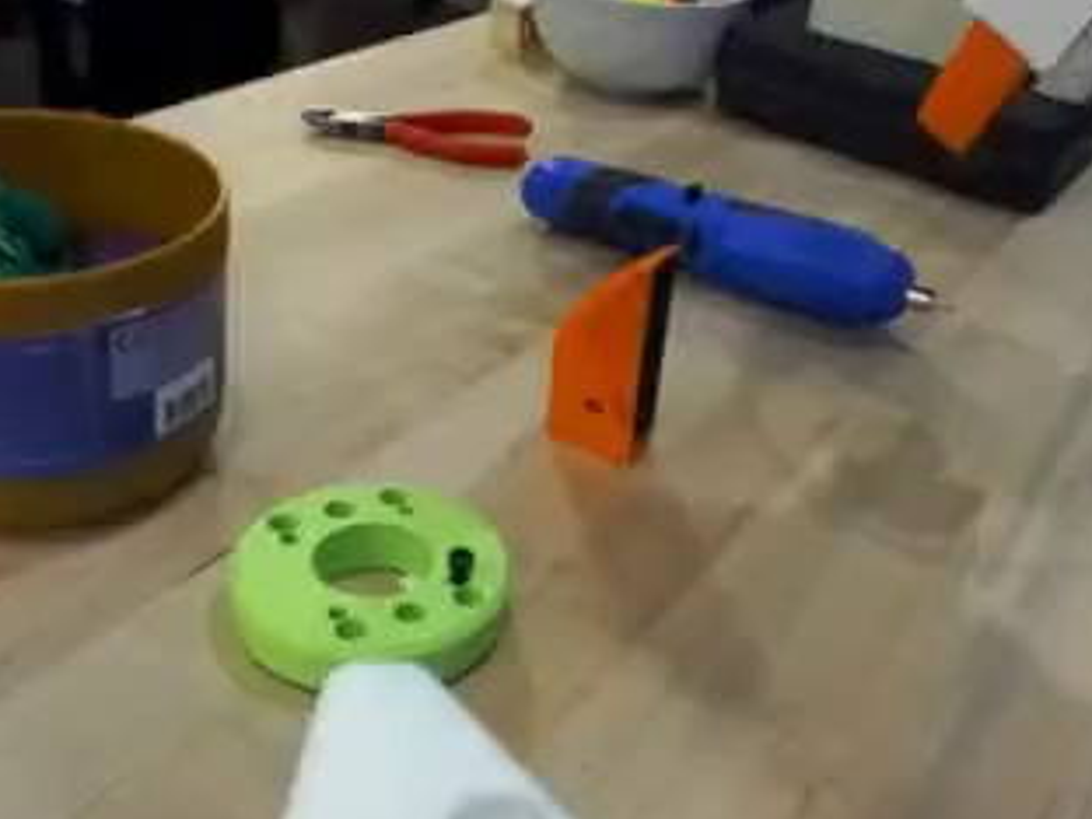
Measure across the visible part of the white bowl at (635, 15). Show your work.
True size ≈ 13.0 cm
Opposite edges: (533, 19), (733, 19)
Size in the image = 733 - 533 = 200 px
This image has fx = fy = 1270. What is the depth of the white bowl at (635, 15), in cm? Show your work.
Distance from the camera = focal length × true size / size in the image = 1270 × 13.0 / 200 = 82.5 cm
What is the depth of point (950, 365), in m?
0.61
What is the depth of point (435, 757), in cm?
14.1
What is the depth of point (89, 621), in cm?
39.8
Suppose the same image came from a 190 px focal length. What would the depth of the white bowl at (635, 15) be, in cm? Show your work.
Distance from the camera = focal length × true size / size in the image = 190 × 13.0 / 200 = 12.3 cm
